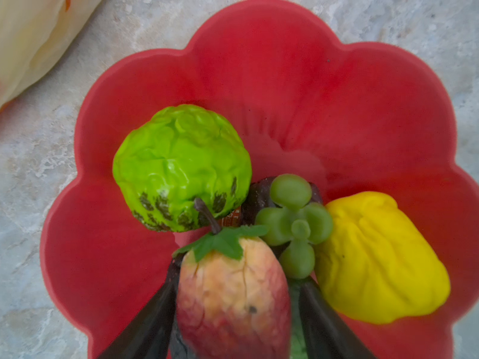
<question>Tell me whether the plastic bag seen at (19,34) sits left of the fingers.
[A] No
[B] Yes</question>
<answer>B</answer>
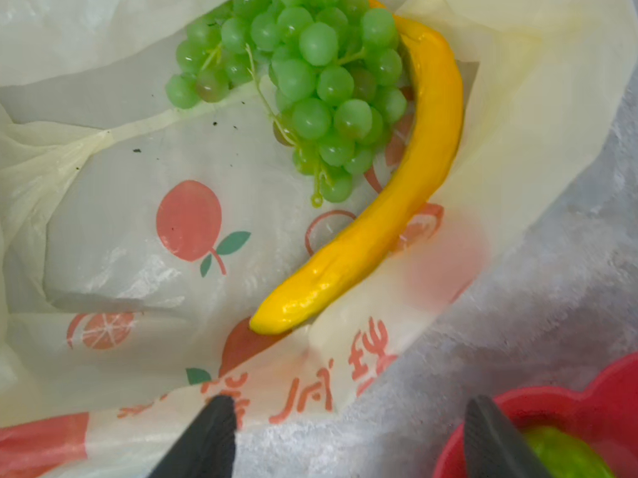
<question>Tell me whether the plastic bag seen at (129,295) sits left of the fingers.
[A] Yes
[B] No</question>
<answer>A</answer>
